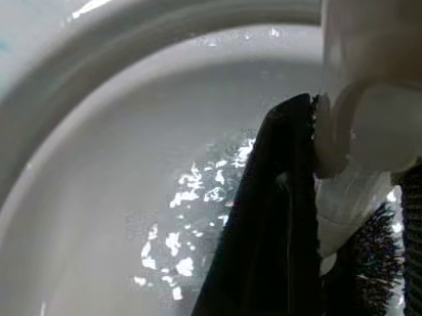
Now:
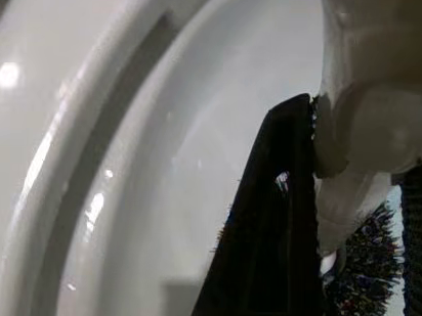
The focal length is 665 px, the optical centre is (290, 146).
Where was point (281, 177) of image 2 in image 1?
on the gripper
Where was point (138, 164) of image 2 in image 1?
out of view
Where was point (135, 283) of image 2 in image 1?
out of view
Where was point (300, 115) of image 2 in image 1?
on the gripper
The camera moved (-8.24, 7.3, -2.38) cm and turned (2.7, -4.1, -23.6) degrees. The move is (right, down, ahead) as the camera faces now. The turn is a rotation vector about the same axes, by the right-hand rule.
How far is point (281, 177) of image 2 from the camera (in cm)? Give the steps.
In image 1: it moves with the camera, so can't triangulate
Depth ≈ 10.8 cm
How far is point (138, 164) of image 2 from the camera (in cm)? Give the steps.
In image 1: out of view, so can't triangulate
Depth ≈ 32.3 cm
